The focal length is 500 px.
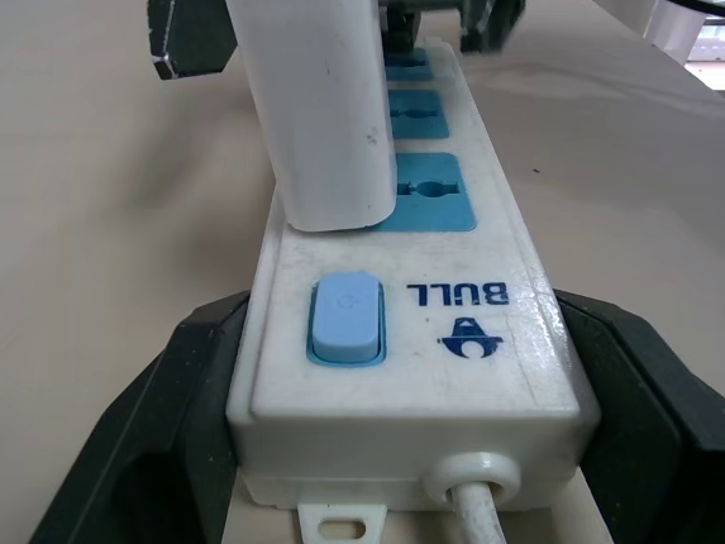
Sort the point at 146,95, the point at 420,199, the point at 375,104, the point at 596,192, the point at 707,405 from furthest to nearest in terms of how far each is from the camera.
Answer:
1. the point at 146,95
2. the point at 596,192
3. the point at 420,199
4. the point at 375,104
5. the point at 707,405

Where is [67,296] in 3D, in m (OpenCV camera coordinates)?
(-0.078, 0.007, 0.129)

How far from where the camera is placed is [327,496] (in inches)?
3.35

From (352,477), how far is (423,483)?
0.037 ft

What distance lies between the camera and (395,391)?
0.076m

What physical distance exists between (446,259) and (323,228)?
0.082 feet

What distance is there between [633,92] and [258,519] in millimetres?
241

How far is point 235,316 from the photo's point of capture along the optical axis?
0.089m

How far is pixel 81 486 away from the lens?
5.8cm

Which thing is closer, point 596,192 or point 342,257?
point 342,257

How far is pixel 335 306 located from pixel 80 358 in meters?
0.070

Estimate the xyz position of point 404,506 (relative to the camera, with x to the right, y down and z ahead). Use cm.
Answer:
(0.7, 4.1, 8.8)

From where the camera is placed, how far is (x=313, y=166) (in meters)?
0.089

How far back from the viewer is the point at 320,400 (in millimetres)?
72

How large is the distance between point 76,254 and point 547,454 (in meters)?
0.133

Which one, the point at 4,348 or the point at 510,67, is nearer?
the point at 4,348

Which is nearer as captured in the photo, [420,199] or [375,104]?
[375,104]

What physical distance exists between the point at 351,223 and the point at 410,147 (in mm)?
39

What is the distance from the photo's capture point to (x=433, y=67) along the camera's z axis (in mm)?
167

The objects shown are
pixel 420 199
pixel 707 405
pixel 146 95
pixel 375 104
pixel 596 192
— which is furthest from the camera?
pixel 146 95

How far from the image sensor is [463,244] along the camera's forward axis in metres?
0.101

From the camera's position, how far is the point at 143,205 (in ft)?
0.525

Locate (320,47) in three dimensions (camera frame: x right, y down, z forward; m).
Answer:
(-0.006, -0.034, 0.075)
